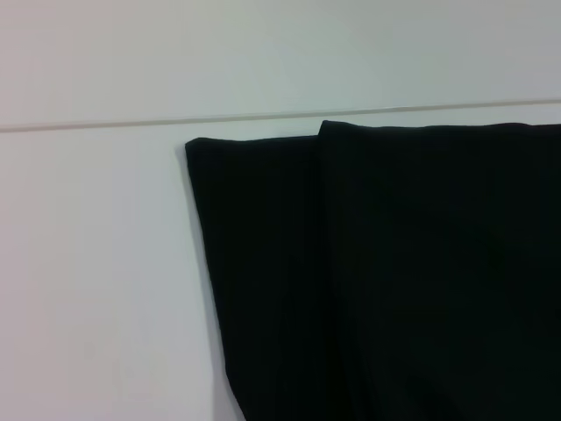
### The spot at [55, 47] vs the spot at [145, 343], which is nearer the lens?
spot at [145, 343]

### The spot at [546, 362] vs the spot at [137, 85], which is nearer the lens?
spot at [546, 362]

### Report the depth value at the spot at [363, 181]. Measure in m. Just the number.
0.300

